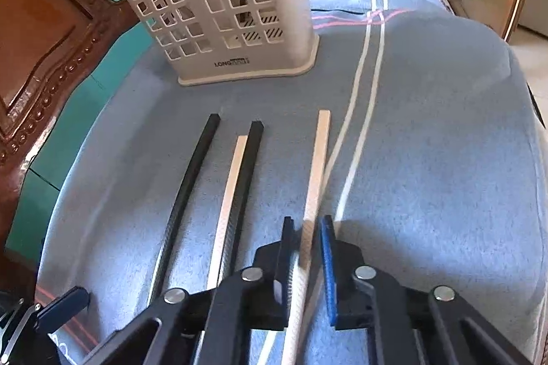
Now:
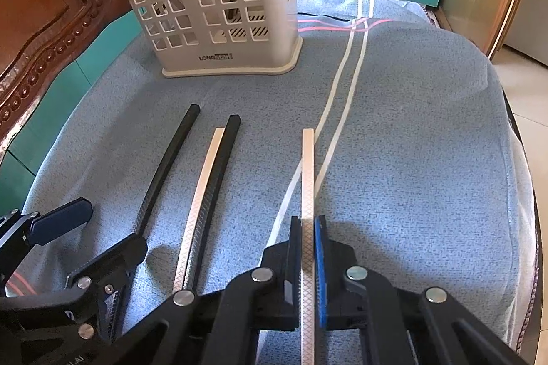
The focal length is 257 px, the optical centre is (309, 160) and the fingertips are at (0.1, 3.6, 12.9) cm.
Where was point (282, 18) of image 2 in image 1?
[296, 18]
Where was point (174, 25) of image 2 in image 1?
[185, 34]
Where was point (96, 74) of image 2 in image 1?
[112, 88]
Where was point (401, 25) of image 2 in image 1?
[418, 15]
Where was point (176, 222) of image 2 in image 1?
[206, 234]
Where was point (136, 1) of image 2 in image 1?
[143, 13]
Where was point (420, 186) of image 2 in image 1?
[450, 183]
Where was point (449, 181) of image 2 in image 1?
[478, 175]
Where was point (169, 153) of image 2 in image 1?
[193, 164]
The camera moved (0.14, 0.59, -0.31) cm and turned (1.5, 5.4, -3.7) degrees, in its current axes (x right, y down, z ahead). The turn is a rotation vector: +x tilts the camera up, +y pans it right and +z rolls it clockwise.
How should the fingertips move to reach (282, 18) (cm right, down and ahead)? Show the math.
Match in image 1: (296, 18)
Lens distortion: too large to triangulate
Depth ≈ 16.5 cm
Right of the camera ≈ -2.0 cm
Down from the camera ≈ -10.3 cm
Offset = (right, down, depth) − fingertips = (-2.0, -10.3, 16.5) − (0.1, 3.6, 12.9) = (-2.1, -13.9, 3.6) cm
Is that point where the fingertips would close? no
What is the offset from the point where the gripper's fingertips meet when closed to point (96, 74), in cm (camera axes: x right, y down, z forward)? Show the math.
Match in image 1: (112, 88)
Lens distortion: too large to triangulate
Depth ≈ 19.0 cm
Right of the camera ≈ -22.6 cm
Down from the camera ≈ -9.1 cm
Offset = (right, down, depth) − fingertips = (-22.6, -9.1, 19.0) − (0.1, 3.6, 12.9) = (-22.7, -12.7, 6.1) cm
Is that point where the fingertips would close? no
